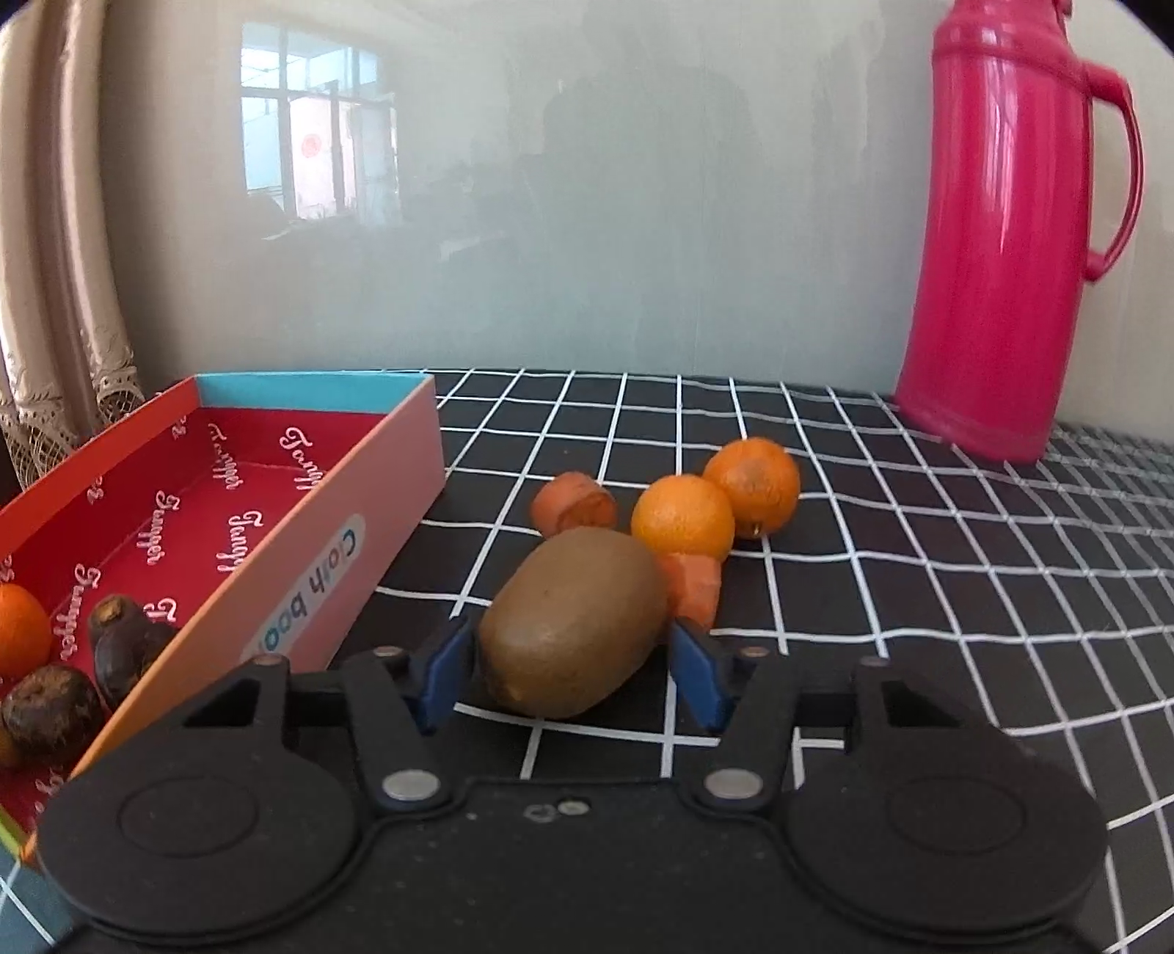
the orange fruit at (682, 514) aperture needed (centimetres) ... 4
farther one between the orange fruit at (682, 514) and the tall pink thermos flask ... tall pink thermos flask
